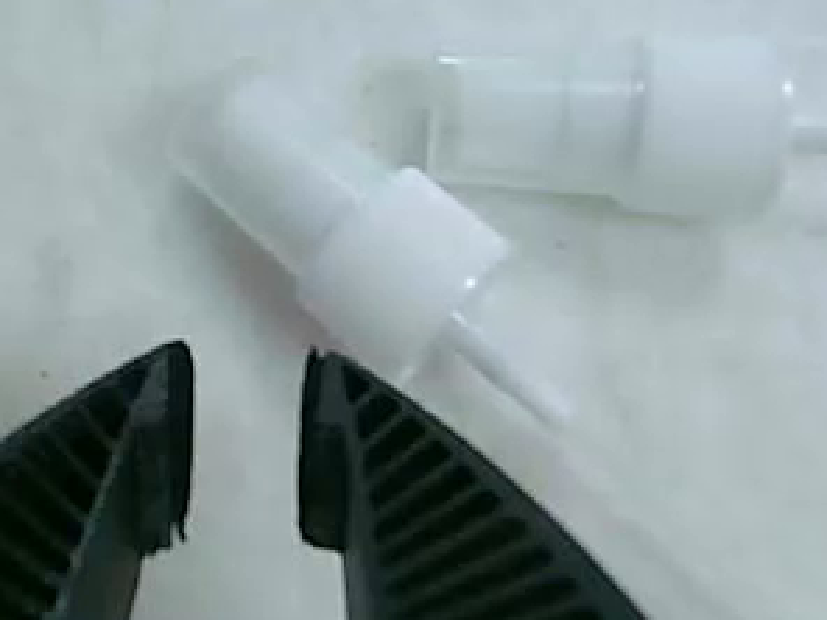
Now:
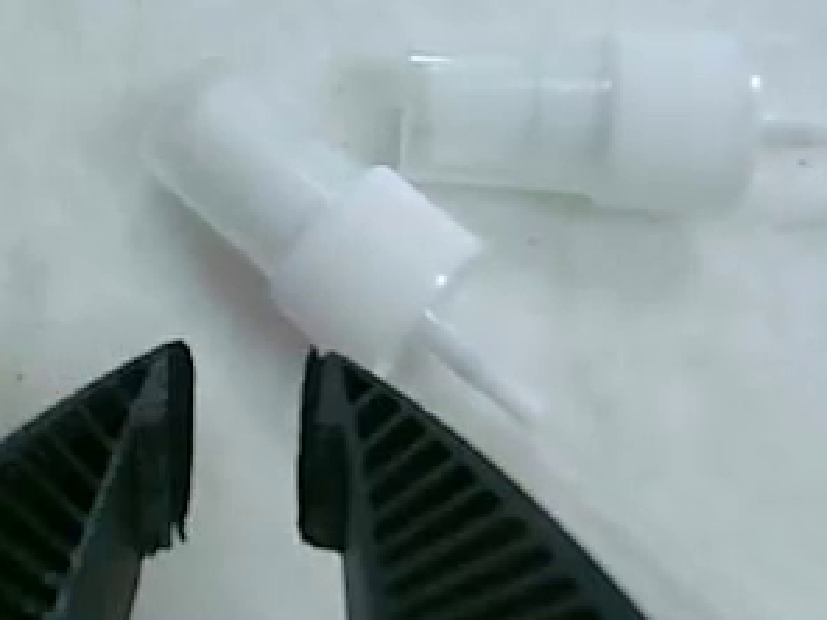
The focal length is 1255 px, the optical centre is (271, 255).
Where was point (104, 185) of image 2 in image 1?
[131, 183]
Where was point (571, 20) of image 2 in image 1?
[601, 23]
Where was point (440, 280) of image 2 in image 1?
[468, 282]
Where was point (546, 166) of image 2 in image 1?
[576, 168]
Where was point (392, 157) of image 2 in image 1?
[420, 158]
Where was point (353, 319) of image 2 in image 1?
[379, 320]
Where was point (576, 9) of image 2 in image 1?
[607, 12]
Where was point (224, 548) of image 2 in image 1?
[249, 548]
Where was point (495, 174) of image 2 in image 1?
[525, 176]
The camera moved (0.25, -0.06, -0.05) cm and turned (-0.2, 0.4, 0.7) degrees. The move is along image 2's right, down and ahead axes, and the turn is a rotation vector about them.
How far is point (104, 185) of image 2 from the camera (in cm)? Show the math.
In image 1: (131, 183)
Lens distortion: small
Without the rotation = (131, 183) rotated by (0.2, -0.4, -0.7) degrees = (121, 180)
Shift in x = 121 − 104 = 17 px
Pixels from centre = 121 − 271 = -150 px
Depth = (focal length × move right − pixels from centre × move ahead) / shift = (1255 × 0.25 − (-150) × (-0.05)) / 17 = (313.75 − 7.5) / 17 = 306.25 / 17 = 18.0 cm
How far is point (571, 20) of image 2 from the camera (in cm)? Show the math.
In image 1: (601, 23)
Lens distortion: small
Without the rotation = (601, 23) rotated by (0.2, -0.4, -0.7) degrees = (589, 15)
Shift in x = 589 − 571 = 18 px
Pixels from centre = 589 − 271 = 318 px
Depth = (focal length × move right − pixels from centre × move ahead) / shift = (1255 × 0.25 − 318 × (-0.05)) / 18 = (313.75 − (-15.9)) / 18 = 329.65 / 18 = 18.3 cm
